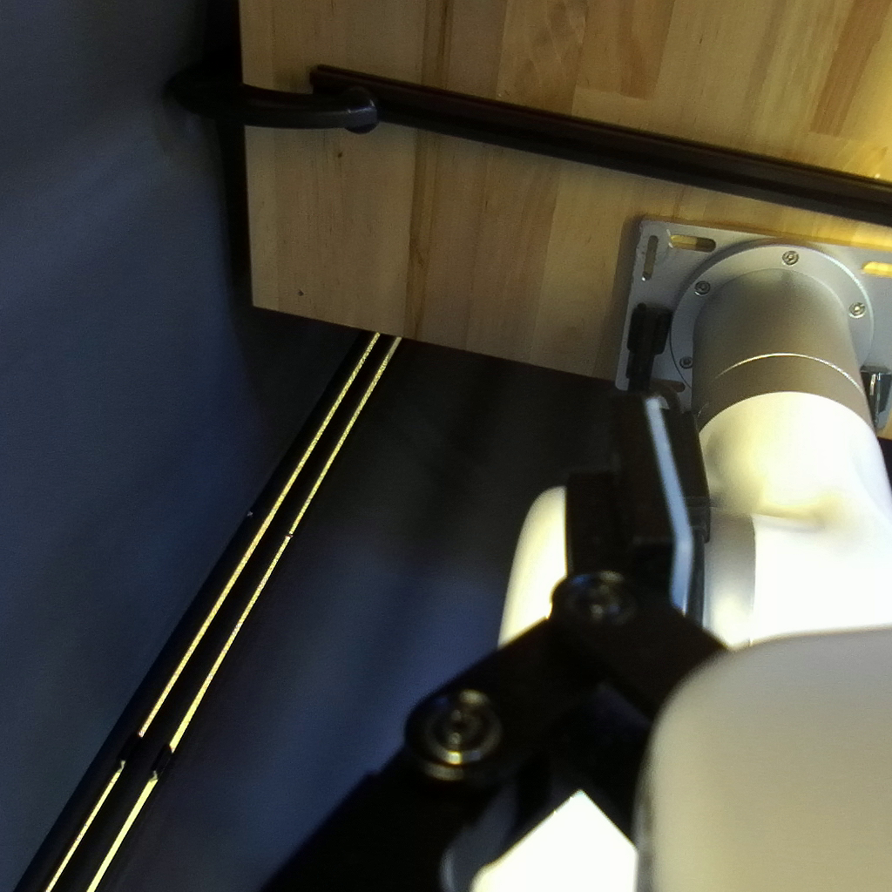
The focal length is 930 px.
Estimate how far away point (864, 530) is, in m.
0.358
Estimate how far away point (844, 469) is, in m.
0.391
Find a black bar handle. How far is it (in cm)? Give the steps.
Location: (218, 96)
Edge pixels: (167, 88), (377, 116)
Span in the image = √((377 - 167)² + (116 - 88)²) = 212 px
Actual span ≈ 11.9 cm
Depth = focal length · actual span / span in the image = 930 · 11.9 / 212 = 52.2 cm
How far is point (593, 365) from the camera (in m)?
0.627
